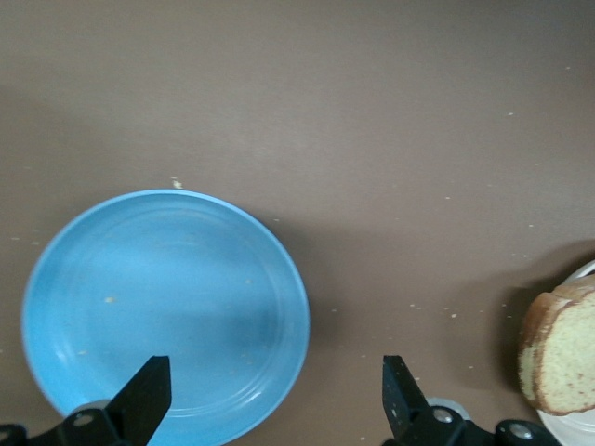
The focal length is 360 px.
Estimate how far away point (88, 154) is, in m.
0.262
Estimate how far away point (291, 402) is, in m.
0.301
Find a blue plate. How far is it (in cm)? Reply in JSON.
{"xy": [168, 307], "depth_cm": 27.5}
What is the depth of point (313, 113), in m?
0.276
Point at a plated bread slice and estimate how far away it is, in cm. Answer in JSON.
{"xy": [561, 353], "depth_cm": 27.1}
